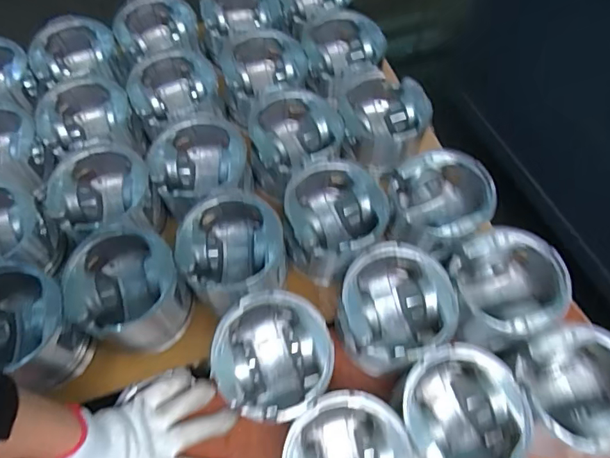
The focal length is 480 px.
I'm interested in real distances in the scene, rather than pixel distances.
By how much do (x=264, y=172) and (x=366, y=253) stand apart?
0.180 meters

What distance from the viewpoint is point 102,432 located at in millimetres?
435

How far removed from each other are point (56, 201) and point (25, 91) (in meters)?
0.221

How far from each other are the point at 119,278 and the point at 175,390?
136 mm

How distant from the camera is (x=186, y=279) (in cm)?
48.0

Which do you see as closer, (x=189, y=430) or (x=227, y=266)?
(x=189, y=430)

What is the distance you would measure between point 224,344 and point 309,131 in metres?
0.291

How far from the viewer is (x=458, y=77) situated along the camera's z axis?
1.087m

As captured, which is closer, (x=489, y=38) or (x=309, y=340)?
(x=309, y=340)

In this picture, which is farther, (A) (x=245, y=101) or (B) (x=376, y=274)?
(A) (x=245, y=101)

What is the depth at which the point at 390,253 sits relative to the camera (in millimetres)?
477

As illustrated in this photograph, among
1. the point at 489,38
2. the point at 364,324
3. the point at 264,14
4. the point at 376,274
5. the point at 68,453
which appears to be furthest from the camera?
the point at 489,38

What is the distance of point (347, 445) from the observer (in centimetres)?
44.5

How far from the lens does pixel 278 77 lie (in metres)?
0.638

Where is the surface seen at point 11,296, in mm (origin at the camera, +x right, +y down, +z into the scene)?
(-312, 72, 507)

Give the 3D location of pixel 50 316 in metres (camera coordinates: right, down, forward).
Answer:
(-0.245, 0.084, 0.460)

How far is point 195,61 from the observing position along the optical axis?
622 mm

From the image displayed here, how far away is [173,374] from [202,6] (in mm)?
475

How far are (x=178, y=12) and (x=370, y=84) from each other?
0.286 meters

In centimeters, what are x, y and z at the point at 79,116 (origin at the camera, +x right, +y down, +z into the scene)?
(-29.6, -14.7, 62.6)

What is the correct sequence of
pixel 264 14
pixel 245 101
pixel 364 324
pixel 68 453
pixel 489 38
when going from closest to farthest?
pixel 68 453 → pixel 364 324 → pixel 245 101 → pixel 264 14 → pixel 489 38

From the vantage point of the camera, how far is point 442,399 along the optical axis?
1.520 feet

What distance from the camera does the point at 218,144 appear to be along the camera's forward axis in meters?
0.584
